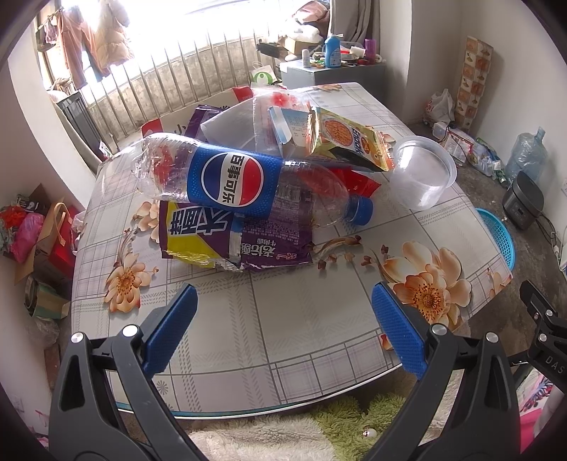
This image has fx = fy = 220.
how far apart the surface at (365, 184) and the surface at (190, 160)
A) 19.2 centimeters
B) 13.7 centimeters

A) 19.2 centimeters

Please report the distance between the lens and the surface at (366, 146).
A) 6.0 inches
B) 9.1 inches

B) 9.1 inches

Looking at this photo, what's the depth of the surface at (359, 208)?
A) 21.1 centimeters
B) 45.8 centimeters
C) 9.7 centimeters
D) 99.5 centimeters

A) 21.1 centimeters

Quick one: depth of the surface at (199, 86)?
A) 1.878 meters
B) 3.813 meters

A) 1.878 meters

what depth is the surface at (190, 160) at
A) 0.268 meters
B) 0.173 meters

B) 0.173 meters

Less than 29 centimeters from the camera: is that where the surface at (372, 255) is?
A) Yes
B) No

A) Yes

